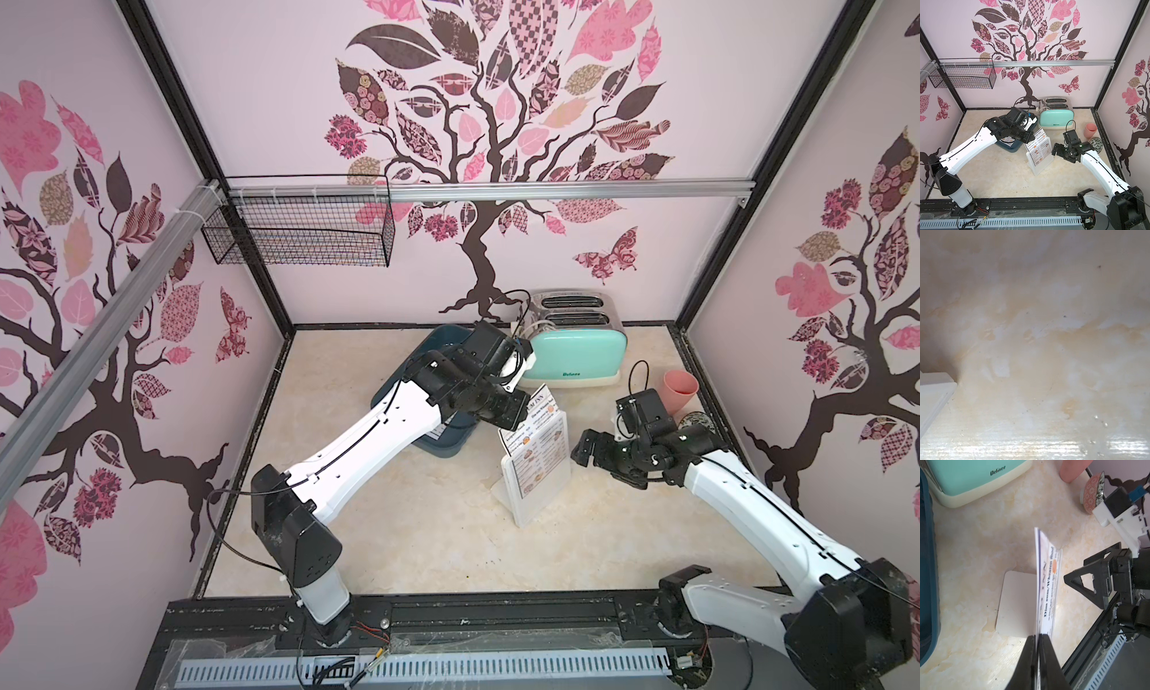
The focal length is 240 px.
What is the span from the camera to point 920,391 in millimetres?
149

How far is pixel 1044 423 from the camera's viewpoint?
207 mm

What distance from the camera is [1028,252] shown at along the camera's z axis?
0.196m

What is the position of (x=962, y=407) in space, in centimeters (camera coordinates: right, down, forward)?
(-6.1, 5.1, 20.6)

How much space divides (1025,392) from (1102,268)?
9.6cm

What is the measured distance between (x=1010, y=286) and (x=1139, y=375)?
104 millimetres

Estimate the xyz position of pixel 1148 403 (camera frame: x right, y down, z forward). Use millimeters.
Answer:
(70, 38, 206)

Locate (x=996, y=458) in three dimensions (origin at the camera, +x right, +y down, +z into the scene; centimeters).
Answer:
(-3.2, 9.2, 21.0)

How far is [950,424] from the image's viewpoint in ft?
0.680

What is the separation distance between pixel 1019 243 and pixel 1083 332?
7.6 centimetres

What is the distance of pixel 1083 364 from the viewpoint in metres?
0.203

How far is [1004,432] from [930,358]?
88 millimetres

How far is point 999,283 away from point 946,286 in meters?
0.044

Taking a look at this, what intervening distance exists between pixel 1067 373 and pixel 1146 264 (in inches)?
3.11

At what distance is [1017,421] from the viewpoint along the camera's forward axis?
207 millimetres

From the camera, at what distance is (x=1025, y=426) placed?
20.7 cm

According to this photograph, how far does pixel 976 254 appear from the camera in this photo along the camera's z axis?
19.5 centimetres

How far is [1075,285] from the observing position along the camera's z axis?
0.198 meters
